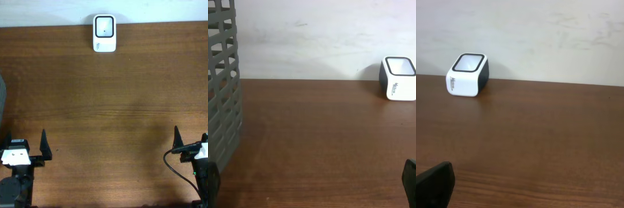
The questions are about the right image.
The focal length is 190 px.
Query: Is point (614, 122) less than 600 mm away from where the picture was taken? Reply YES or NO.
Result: YES
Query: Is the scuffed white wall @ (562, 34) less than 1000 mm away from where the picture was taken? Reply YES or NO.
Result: YES
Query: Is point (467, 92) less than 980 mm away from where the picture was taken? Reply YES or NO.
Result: YES
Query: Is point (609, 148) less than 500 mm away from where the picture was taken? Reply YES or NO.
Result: YES
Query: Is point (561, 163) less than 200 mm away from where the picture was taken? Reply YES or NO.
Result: NO
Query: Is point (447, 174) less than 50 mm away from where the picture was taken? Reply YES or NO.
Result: NO
